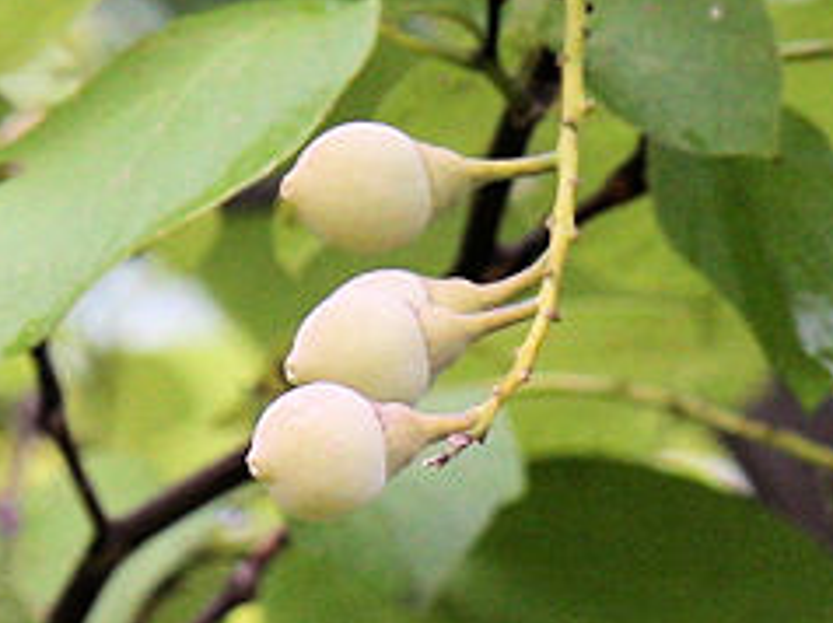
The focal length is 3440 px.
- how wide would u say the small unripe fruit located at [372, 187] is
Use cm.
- 1.2 cm
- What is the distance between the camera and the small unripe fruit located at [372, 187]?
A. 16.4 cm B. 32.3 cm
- B
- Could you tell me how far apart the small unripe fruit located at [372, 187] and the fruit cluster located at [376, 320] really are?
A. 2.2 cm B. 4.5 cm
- A
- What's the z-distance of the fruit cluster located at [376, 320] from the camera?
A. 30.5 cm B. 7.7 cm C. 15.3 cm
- A
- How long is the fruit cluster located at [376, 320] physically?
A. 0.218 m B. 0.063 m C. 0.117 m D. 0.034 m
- D
